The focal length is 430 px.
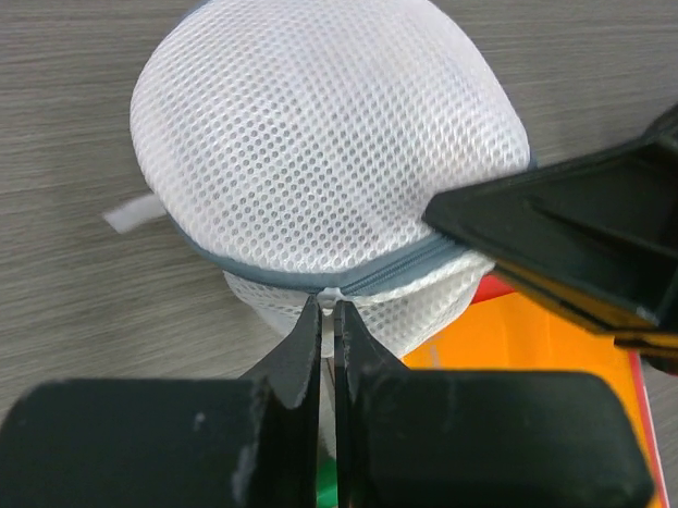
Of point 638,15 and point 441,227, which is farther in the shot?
point 638,15

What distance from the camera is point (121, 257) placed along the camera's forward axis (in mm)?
256

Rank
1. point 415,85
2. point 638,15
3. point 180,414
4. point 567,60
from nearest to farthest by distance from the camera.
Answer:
point 180,414, point 415,85, point 567,60, point 638,15

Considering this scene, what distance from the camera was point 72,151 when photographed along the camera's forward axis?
0.25 meters

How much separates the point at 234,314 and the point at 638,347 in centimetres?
21.5

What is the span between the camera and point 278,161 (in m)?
0.16

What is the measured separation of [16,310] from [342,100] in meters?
0.21

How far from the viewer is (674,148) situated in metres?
0.14

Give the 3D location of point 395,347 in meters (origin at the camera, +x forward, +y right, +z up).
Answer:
(0.168, 0.022, -0.037)

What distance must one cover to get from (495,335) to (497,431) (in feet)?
0.97

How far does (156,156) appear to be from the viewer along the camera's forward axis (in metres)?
0.16

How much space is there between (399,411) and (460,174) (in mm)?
138

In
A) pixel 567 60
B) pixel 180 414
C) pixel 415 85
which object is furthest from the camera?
pixel 567 60

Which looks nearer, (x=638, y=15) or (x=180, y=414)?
(x=180, y=414)

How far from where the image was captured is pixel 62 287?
0.800 ft

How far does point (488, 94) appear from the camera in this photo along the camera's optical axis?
0.553 ft

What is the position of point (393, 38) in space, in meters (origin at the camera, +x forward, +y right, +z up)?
(0.174, 0.022, 0.088)

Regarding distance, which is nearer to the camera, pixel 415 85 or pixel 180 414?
pixel 180 414

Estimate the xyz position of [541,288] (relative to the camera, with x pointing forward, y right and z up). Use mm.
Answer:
(159, 76, -13)

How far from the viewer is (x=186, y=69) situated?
0.560ft

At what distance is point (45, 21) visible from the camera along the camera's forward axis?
25.4 cm

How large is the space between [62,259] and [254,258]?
0.515 feet
